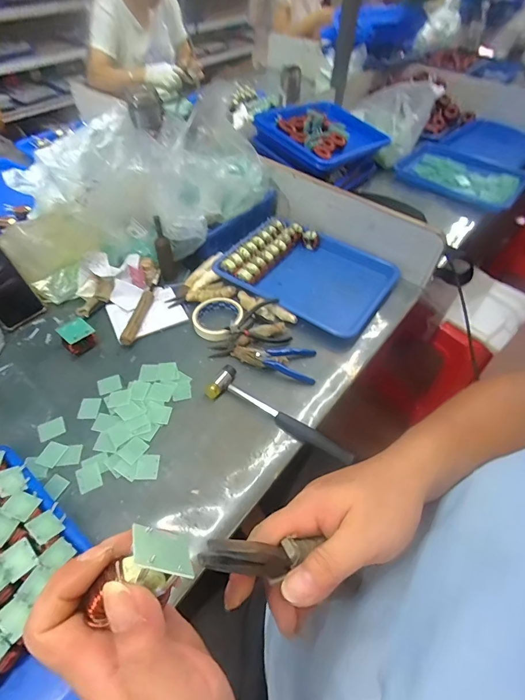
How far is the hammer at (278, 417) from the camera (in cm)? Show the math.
Edges: (221, 370), (350, 465)
Actual size across the line of sight ~ 24.9 cm
Apparent size = sqrt((350 - 221)**2 + (465 - 370)**2) = 160 px
Focal length ~ 360 px
Depth = focal length * actual size / apparent size = 360 * 24.9 / 160 = 56.0 cm
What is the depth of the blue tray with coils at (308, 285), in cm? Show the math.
Edges: (241, 241), (378, 309)
Actual size across the line of sight ~ 31.8 cm
Apparent size = sqrt((378 - 241)**2 + (309 - 241)**2) = 153 px
Depth = focal length * actual size / apparent size = 360 * 31.8 / 153 = 74.8 cm
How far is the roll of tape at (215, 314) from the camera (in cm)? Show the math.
Edges: (191, 317), (242, 317)
Actual size across the line of sight ~ 9.7 cm
Apparent size = 242 - 191 = 51 px
Depth = focal length * actual size / apparent size = 360 * 9.7 / 51 = 68.5 cm
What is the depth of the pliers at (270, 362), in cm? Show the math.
Edges: (212, 356), (315, 382)
Actual size across the line of sight ~ 18.3 cm
Apparent size = sqrt((315 - 212)**2 + (382 - 356)**2) = 106 px
Depth = focal length * actual size / apparent size = 360 * 18.3 / 106 = 62.2 cm
